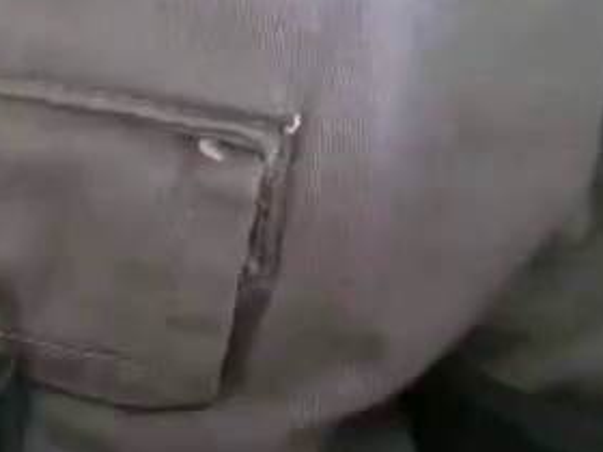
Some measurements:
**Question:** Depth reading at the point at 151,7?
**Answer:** approximately 9.2 centimeters

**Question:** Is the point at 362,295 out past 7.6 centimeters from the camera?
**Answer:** yep

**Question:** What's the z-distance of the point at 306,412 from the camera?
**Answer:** approximately 9.8 centimeters

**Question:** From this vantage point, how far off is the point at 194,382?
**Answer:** approximately 9.5 centimeters

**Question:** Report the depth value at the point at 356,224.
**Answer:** approximately 9.5 centimeters

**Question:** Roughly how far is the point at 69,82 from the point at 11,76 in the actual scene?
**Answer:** approximately 0.8 centimeters

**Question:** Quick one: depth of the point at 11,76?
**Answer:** approximately 8.9 centimeters

